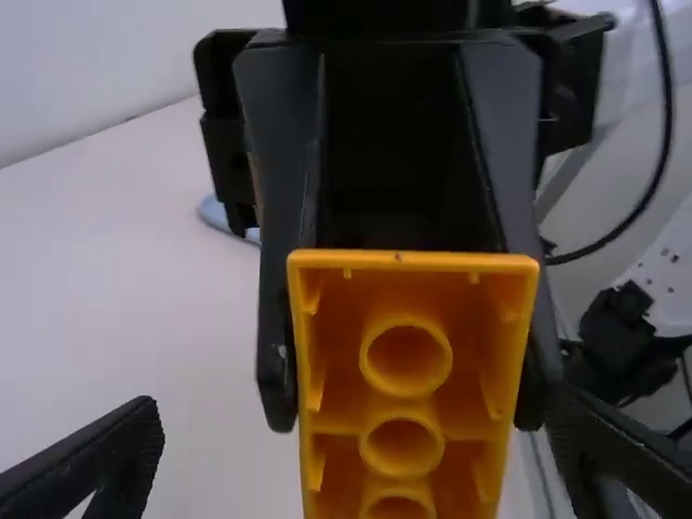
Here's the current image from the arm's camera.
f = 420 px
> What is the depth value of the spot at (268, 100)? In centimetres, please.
9.1
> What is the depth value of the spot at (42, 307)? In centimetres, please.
36.6
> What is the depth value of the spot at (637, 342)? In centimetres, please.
39.7
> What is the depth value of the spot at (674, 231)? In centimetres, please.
37.0
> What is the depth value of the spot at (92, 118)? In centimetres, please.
62.5
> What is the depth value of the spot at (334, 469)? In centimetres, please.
7.1
